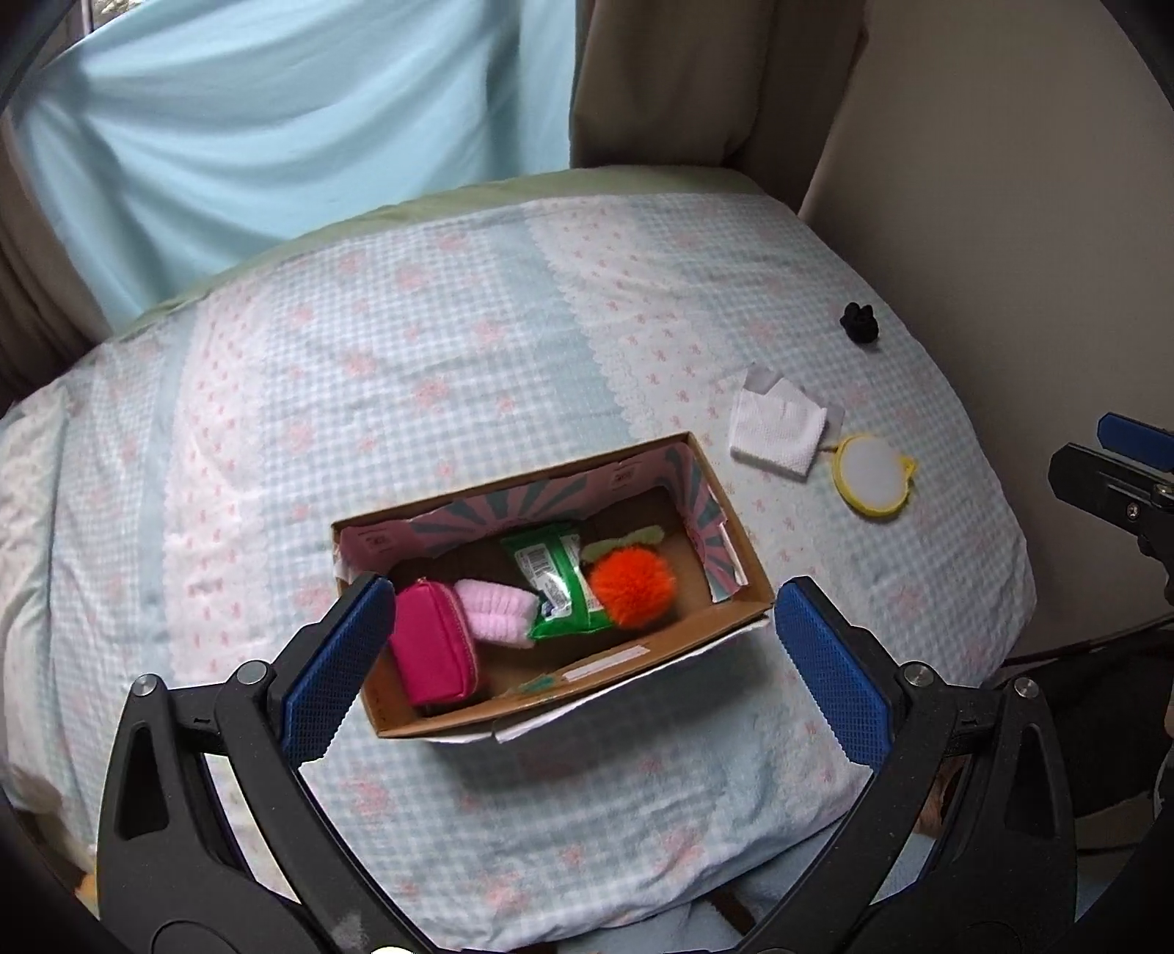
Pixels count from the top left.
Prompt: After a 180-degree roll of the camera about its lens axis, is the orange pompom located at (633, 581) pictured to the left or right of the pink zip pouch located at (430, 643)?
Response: left

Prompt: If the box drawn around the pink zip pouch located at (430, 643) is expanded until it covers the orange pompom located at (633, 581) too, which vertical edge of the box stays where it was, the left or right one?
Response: left

